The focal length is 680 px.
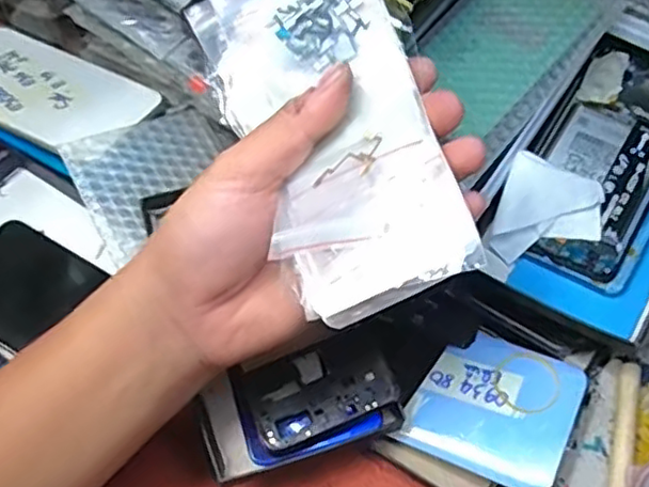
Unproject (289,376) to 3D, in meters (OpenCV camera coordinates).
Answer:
(-0.018, 0.070, 0.355)

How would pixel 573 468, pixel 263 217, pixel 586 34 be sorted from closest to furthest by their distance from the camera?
pixel 263 217 < pixel 573 468 < pixel 586 34

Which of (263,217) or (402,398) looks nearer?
(263,217)

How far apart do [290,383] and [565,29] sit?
0.256m

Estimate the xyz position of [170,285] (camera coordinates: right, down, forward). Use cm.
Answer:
(-6.2, 1.7, 27.9)

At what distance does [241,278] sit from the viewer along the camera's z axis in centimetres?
28.4

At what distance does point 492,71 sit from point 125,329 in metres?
0.245

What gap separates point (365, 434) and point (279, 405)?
4.7cm

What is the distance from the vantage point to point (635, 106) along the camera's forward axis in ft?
1.319

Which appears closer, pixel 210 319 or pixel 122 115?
pixel 210 319

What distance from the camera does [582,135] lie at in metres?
0.396

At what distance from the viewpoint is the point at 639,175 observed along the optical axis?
14.83 inches

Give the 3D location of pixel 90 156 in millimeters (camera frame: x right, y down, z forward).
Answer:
(-139, -51, 423)

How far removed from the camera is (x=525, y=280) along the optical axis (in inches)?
14.57

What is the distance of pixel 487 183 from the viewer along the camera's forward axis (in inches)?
14.14

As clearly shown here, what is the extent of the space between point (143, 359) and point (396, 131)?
14.1 centimetres

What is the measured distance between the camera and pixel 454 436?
34.6 cm

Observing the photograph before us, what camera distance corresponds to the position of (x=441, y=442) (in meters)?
0.346

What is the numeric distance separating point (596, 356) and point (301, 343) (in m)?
0.166

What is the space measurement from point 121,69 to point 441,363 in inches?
11.44

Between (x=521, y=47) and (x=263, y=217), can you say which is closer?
(x=263, y=217)

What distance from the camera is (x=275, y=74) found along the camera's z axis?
30.3 centimetres

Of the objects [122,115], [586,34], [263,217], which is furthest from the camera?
[122,115]
